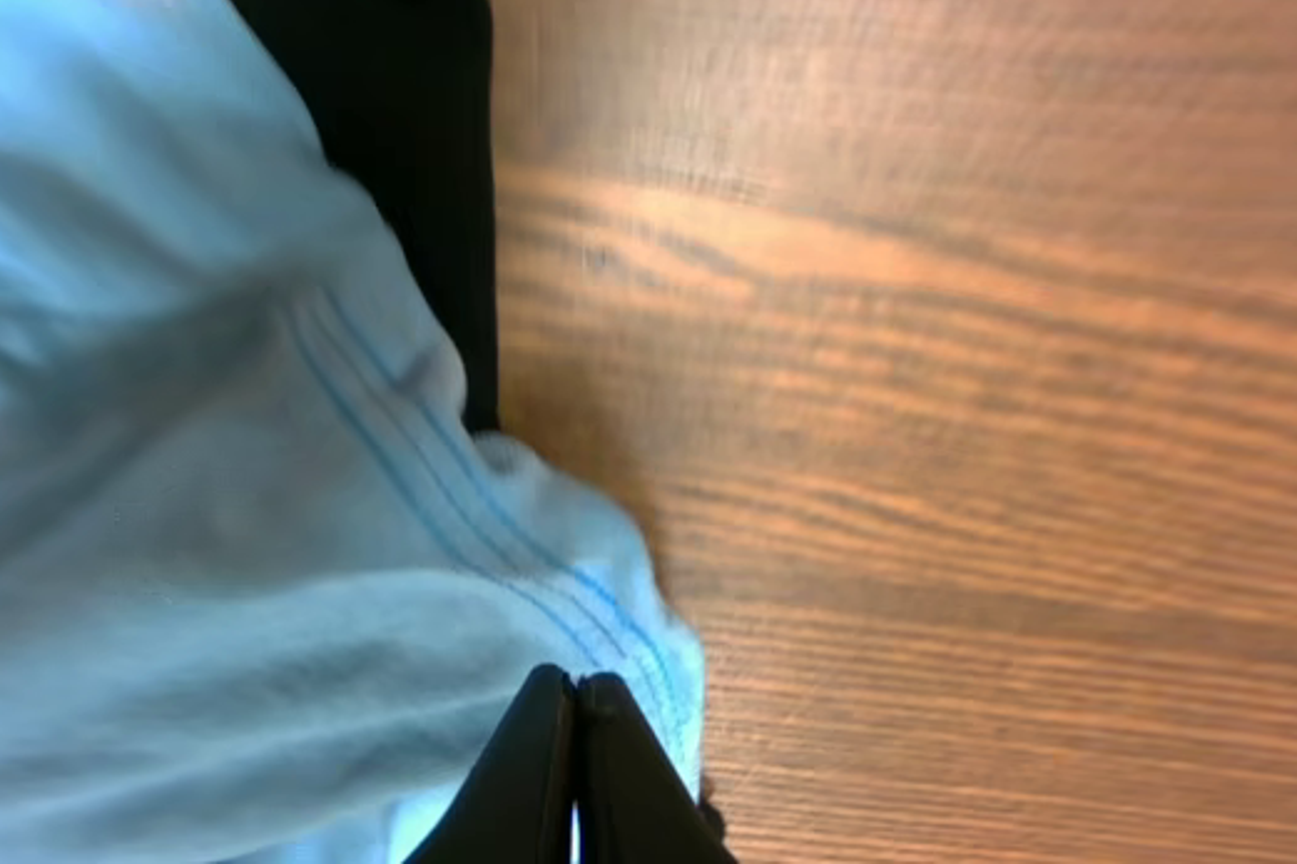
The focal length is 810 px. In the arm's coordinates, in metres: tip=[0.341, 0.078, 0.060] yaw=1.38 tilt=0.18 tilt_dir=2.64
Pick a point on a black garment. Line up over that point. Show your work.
Black garment: at (372, 33)
Going straight down, the gripper lands at: (556, 517)
Offset right in the picture ≈ -0.029 m
Offset up in the picture ≈ 0.081 m
Picture right, in the arm's axes = (cos(yaw), sin(yaw)) = (cos(1.38), sin(1.38)) = (0.190, 0.982)
Picture up, in the arm's axes = (-sin(yaw), cos(yaw)) = (-0.982, 0.190)
Move = offset right × picture right + offset up × picture up = -0.029 × (0.190, 0.982) + 0.081 × (-0.982, 0.190) = (-0.085, -0.013) m
Goal = tip + move = (0.341, 0.078) + (-0.085, -0.013) = (0.256, 0.065) m
Distance to move = √((-0.085)² + (-0.013)²) = 0.086 m
Already lined up (within 0.02 m)? 0.086 ≥ 0.02, so no
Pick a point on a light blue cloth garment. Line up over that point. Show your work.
Light blue cloth garment: at (180, 588)
Going straight down, the gripper lands at: (556, 517)
Offset right in the picture ≈ -0.061 m
Offset up in the picture ≈ -0.005 m
Picture right, in the arm's axes = (cos(yaw), sin(yaw)) = (cos(1.38), sin(1.38)) = (0.190, 0.982)
Picture up, in the arm's axes = (-sin(yaw), cos(yaw)) = (-0.982, 0.190)
Move = offset right × picture right + offset up × picture up = -0.061 × (0.190, 0.982) + (-0.005) × (-0.982, 0.190) = (-0.007, -0.061) m
Goal = tip + move = (0.341, 0.078) + (-0.007, -0.061) = (0.334, 0.017) m
Distance to move = √((-0.007)² + (-0.061)²) = 0.061 m
Already lined up (within 0.02 m)? 0.061 ≥ 0.02, so no
